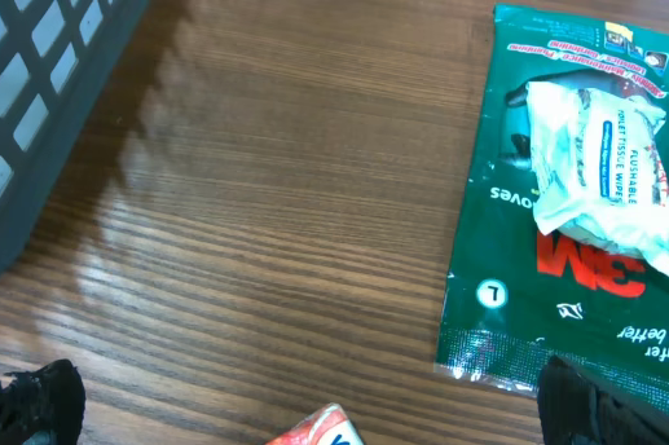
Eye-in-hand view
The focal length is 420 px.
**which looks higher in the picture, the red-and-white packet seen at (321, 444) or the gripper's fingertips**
The gripper's fingertips.

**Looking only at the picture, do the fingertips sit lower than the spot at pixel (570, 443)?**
No.

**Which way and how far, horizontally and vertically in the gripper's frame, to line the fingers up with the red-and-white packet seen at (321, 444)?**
1mm right, then 76mm down.

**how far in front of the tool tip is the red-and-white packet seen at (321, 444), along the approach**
42mm.

